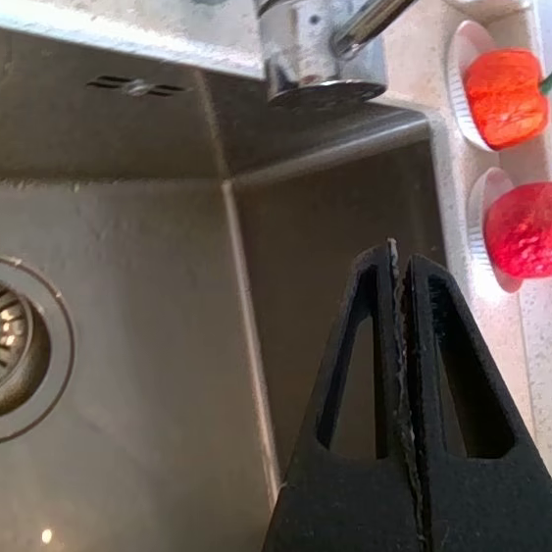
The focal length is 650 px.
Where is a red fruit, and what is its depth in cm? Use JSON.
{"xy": [532, 222], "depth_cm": 49.0}
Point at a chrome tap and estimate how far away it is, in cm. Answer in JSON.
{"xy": [324, 11], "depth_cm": 23.2}
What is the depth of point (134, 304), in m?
0.505
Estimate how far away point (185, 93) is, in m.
0.324
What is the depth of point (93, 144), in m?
0.383
